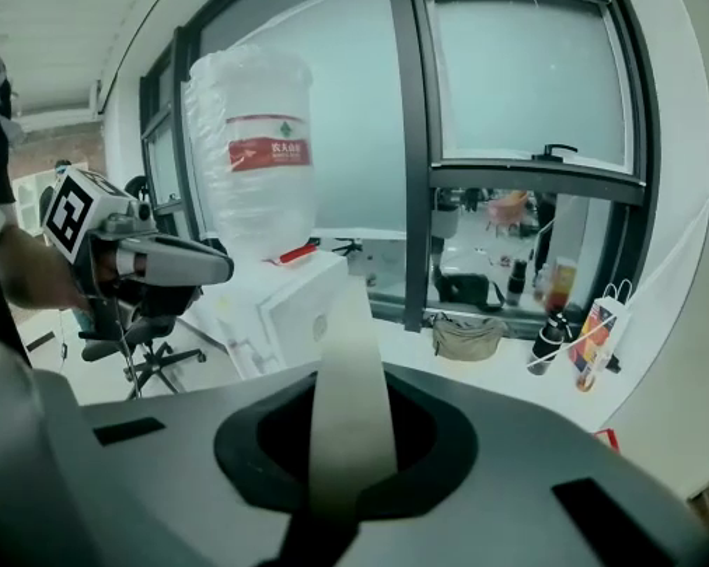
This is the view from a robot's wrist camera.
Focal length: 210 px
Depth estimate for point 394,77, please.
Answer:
0.555m
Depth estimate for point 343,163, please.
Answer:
0.798m
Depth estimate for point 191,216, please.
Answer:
1.340m
